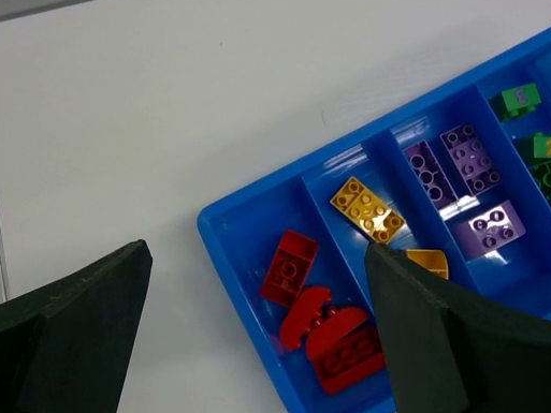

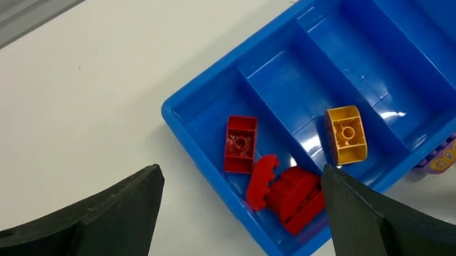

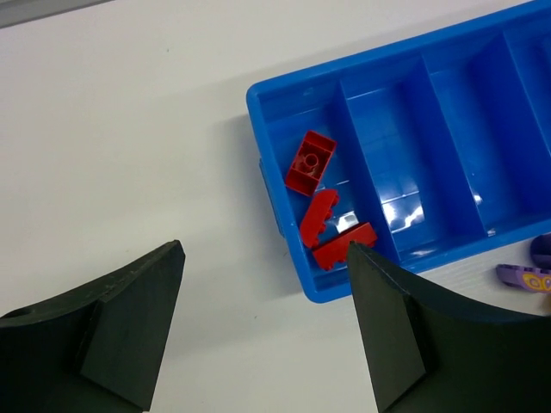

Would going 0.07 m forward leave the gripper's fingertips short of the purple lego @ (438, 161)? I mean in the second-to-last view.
Yes.

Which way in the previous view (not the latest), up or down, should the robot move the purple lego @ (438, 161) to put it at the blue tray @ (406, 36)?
Up.

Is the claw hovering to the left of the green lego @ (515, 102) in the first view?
Yes.

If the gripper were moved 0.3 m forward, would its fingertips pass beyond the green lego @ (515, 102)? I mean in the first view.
Yes.

